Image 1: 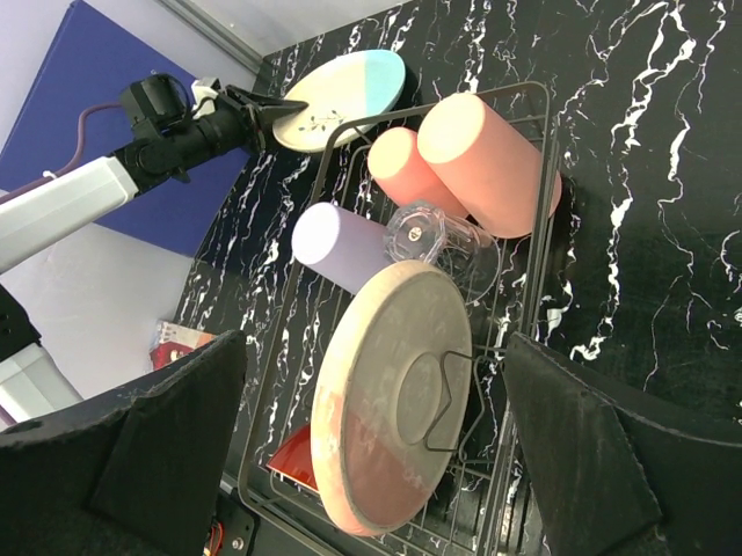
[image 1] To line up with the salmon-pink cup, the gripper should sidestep right.
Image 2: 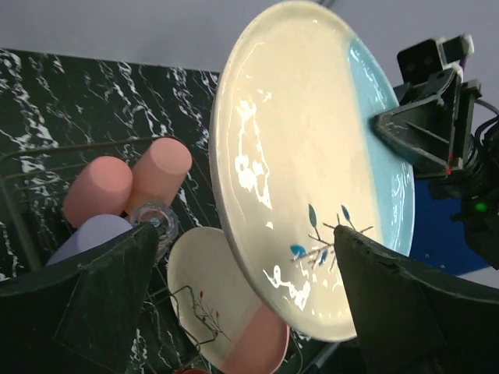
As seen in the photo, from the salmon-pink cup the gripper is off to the right.
